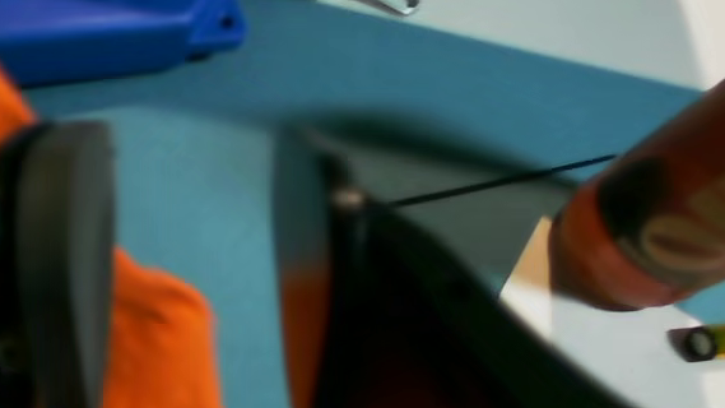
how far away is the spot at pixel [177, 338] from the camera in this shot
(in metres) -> 0.242 metres.
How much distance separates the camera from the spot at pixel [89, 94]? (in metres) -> 0.289 metres.
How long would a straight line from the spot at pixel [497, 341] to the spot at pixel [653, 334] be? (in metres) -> 0.285 metres.
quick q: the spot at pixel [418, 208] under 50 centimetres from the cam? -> Yes.
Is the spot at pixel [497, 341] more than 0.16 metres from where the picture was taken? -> No.
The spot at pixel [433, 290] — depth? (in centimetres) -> 7.9 centimetres.
